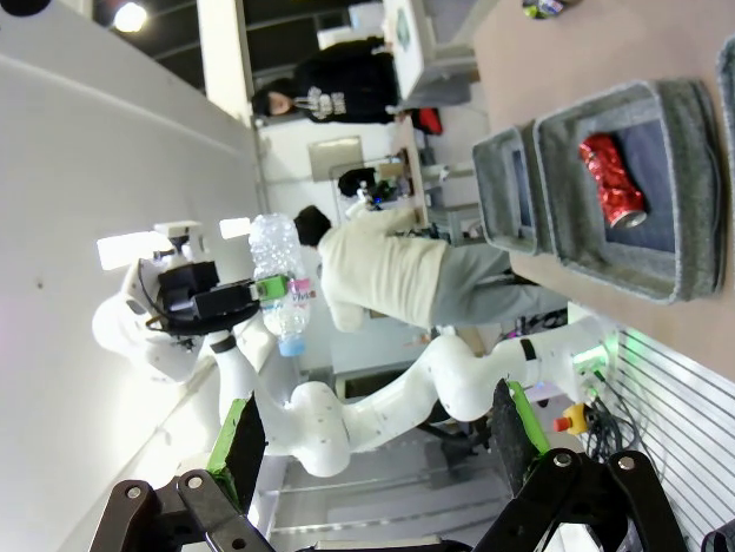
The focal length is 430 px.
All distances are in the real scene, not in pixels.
[request] What is the distance between the spot at <609, 395> and the spot at <266, 511>, measured point to point?
[reply] I'd say 11.2 feet.
[request] Quick one: depth of the spot at <609, 395>?
[reply] Estimated at 2.7 feet.
[request] Does the spot at <569, 262> fall at a range of less than 4 feet from the camera? Answer yes or no.
[reply] yes
